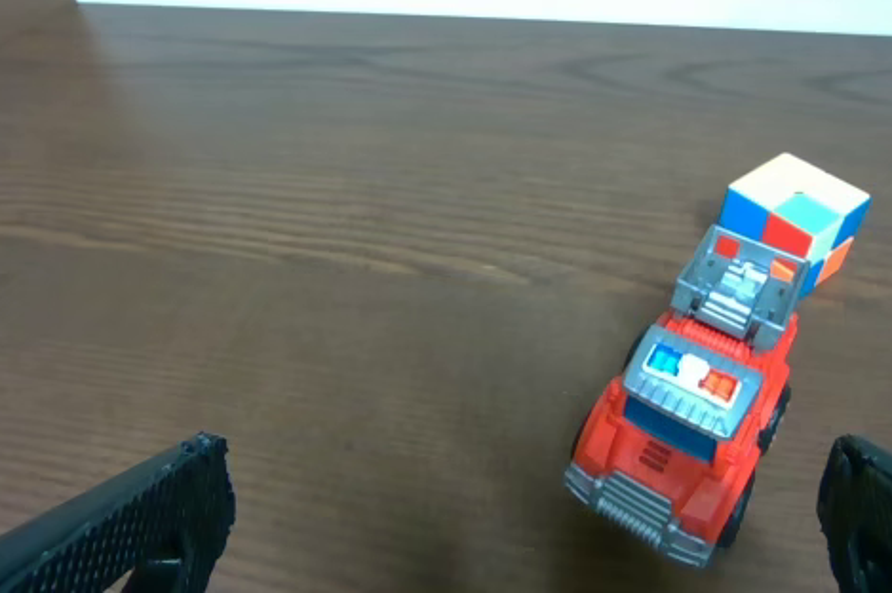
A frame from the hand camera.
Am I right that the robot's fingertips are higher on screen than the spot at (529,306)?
no
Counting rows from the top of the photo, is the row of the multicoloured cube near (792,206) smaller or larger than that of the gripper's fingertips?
smaller
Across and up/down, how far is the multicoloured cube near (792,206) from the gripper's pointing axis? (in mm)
right 132 mm and down 37 mm
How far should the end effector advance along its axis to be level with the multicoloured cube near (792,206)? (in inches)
8.0 in
